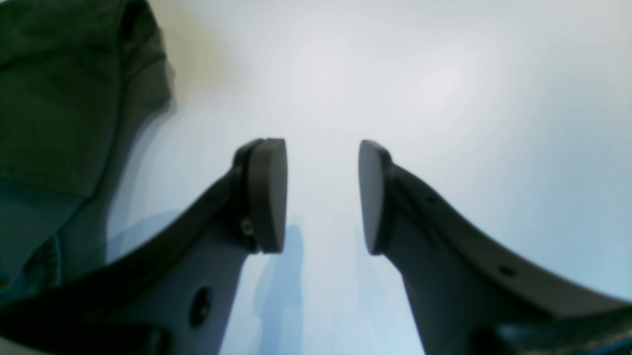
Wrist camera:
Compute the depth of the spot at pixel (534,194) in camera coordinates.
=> 222 millimetres
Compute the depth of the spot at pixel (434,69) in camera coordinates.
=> 228 millimetres
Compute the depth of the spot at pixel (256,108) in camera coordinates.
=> 210 millimetres
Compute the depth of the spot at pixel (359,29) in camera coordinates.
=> 228 millimetres
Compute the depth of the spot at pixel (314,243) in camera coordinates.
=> 195 millimetres
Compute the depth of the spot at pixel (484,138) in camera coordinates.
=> 225 millimetres
